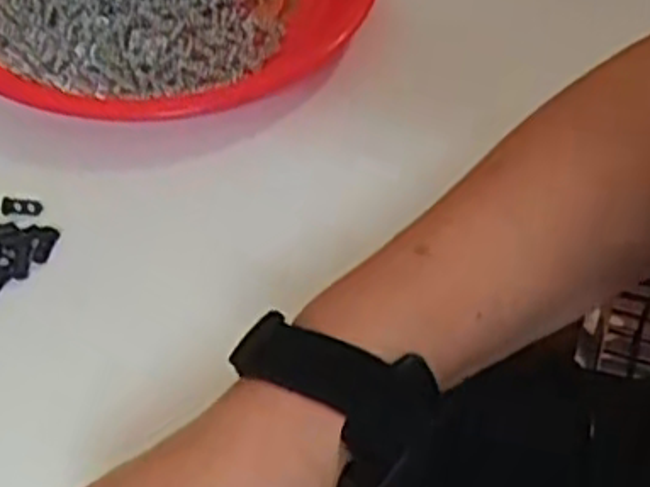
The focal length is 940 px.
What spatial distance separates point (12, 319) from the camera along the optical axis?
40.2cm

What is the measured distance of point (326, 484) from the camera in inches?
10.39

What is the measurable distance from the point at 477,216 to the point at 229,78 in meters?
0.202

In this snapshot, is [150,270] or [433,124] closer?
[150,270]

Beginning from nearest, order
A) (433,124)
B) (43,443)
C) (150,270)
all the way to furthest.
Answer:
(43,443), (150,270), (433,124)

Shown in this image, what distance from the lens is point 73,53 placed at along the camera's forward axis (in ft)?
1.551

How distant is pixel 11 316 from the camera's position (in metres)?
0.403

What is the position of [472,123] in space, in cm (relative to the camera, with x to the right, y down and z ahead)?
(15.0, -12.2, 95.1)

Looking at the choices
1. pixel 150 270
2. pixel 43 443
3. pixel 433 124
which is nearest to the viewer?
pixel 43 443

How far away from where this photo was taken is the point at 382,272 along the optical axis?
29.6cm

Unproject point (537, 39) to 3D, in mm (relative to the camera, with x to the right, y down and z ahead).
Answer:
(188, -179, 827)

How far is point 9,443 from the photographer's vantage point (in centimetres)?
37.1

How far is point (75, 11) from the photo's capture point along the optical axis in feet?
1.638

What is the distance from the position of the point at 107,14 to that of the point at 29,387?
0.205m

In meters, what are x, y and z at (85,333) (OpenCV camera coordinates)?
(-0.100, 0.038, 0.404)

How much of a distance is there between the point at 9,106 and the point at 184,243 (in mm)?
111

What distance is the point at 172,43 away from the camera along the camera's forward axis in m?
0.487

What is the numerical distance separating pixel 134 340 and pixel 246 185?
84 millimetres

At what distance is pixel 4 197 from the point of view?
43.6cm

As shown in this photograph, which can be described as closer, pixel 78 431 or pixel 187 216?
pixel 78 431

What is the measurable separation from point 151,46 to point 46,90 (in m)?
0.059

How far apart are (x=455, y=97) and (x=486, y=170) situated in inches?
23.53
